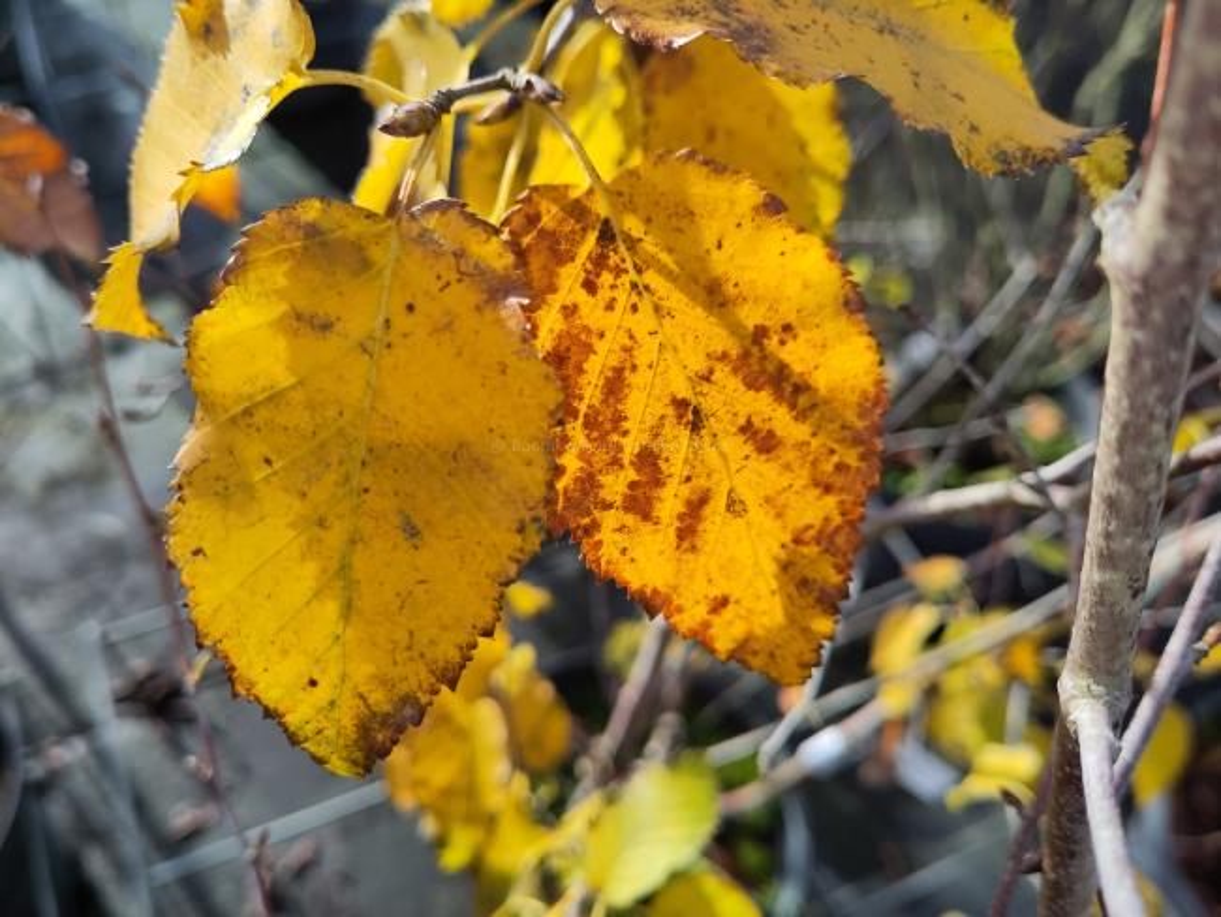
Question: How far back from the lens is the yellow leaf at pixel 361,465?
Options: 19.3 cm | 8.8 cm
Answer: 19.3 cm

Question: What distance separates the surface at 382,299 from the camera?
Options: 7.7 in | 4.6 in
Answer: 7.7 in

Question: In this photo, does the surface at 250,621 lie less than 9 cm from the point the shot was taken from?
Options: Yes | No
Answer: No

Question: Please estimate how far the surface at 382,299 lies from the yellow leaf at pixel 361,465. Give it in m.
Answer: 0.019 m

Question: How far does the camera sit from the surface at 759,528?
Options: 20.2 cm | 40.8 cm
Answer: 20.2 cm

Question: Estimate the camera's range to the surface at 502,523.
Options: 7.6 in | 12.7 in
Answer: 7.6 in

